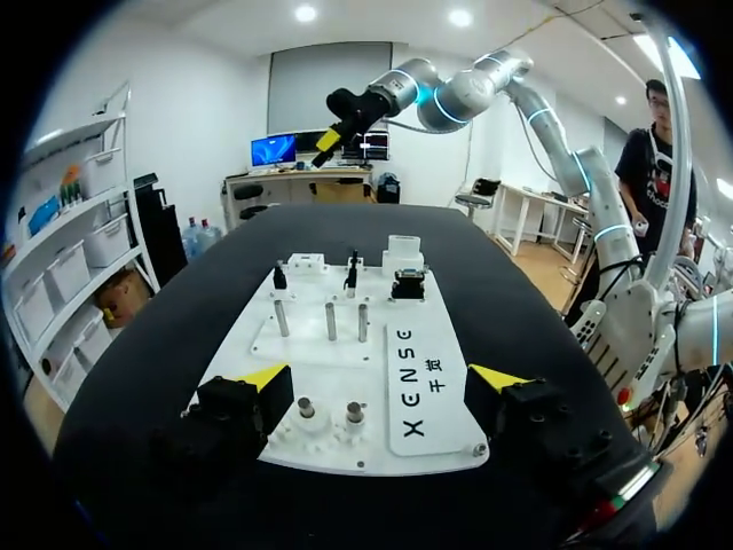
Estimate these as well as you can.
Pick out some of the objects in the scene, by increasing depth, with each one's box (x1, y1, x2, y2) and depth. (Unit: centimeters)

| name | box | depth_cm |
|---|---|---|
| metal peg | [346, 402, 364, 424] | 12.5 |
| metal peg | [298, 396, 315, 418] | 12.5 |
| white assembly board | [200, 254, 489, 476] | 19.3 |
| metal peg | [325, 302, 337, 341] | 22.3 |
| metal peg | [274, 300, 290, 337] | 22.4 |
| black connector | [273, 262, 287, 290] | 28.2 |
| computer monitor | [251, 134, 295, 166] | 248.1 |
| computer monitor | [295, 131, 325, 154] | 261.5 |

